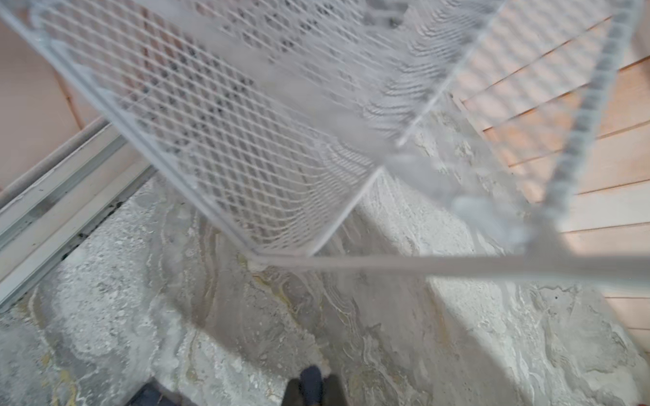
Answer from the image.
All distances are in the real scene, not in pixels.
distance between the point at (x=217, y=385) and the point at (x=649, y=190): 50.1 cm
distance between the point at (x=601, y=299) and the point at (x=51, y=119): 68.3 cm
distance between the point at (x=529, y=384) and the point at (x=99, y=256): 46.7 cm
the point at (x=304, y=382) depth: 8.9 cm
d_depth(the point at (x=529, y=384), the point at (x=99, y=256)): 17.5 cm
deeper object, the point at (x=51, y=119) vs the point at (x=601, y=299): The point at (x=601, y=299)
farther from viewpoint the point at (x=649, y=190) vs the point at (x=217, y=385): The point at (x=649, y=190)
